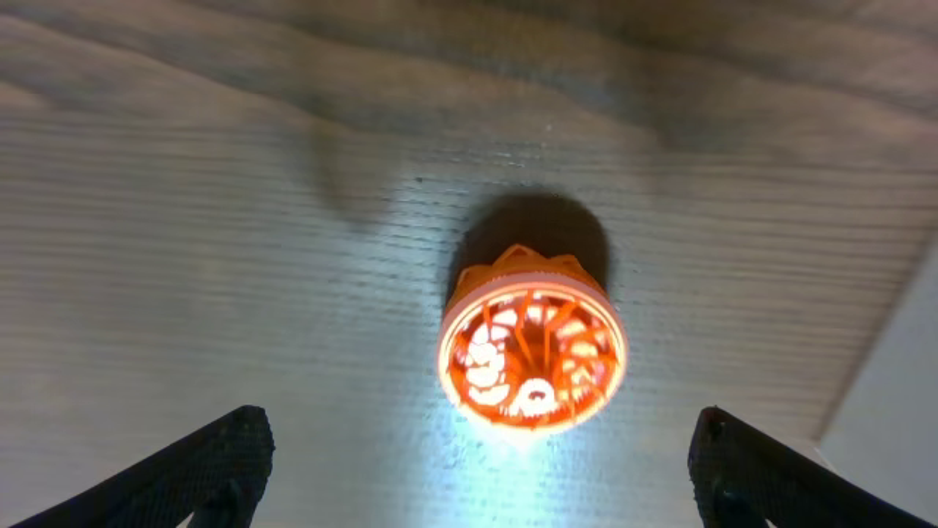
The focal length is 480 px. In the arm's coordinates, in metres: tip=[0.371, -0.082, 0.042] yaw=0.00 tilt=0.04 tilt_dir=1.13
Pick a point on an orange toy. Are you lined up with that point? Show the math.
Orange toy: at (532, 349)
Where the gripper would land: (466, 347)
Offset right in the picture ≈ 0.017 m
Offset up in the picture ≈ 0.000 m
Picture right, in the arm's axes = (cos(yaw), sin(yaw)) = (cos(0.00), sin(0.00)) = (1.000, 0.000)
Picture up, in the arm's axes = (-sin(yaw), cos(yaw)) = (0.000, 1.000)
Move = offset right · picture right + offset up · picture up = 0.017 · (1.000, 0.000) + 0.000 · (0.000, 1.000) = (0.017, 0.000) m
New position = tip + move = (0.371, -0.082) + (0.017, 0.000) = (0.388, -0.082) m
Distance to move = √(0.017² + 0.000²) = 0.017 m
Lined up (within 0.02 m)? 0.017 < 0.02, so yes
